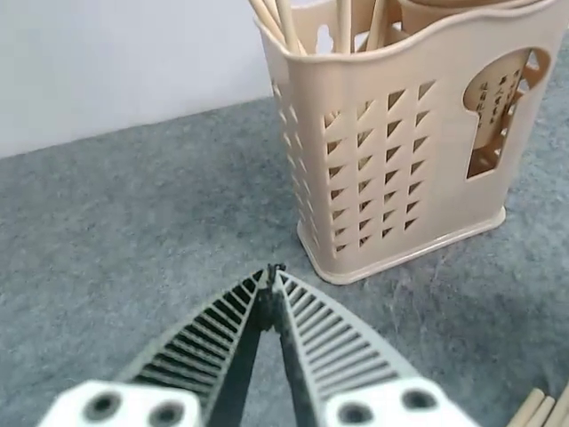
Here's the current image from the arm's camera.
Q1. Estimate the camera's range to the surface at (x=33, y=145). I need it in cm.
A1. 46.7

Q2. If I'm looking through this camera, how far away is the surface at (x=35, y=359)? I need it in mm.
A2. 265

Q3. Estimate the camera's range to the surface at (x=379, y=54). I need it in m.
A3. 0.164

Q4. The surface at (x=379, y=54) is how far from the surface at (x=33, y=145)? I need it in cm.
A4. 44.8

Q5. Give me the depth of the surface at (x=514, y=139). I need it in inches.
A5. 9.0

